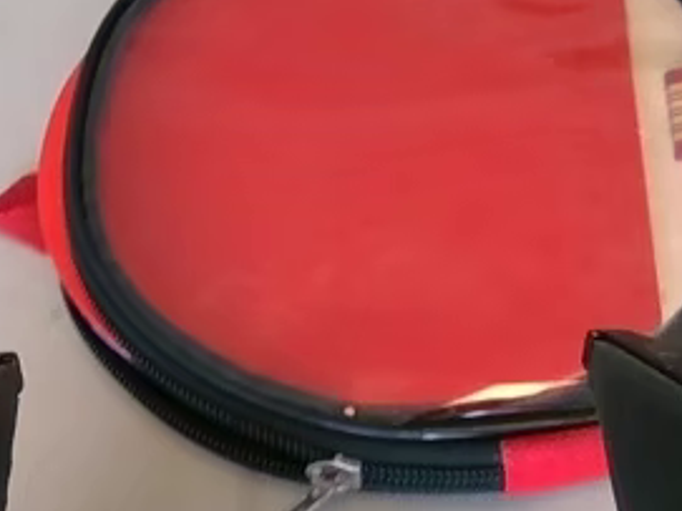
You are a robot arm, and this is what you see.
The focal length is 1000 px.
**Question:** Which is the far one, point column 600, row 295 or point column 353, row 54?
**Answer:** Point column 353, row 54 sits farther back.

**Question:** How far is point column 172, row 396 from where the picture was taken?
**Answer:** About 234 mm.

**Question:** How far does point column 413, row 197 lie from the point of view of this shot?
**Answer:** It's about 252 mm away.

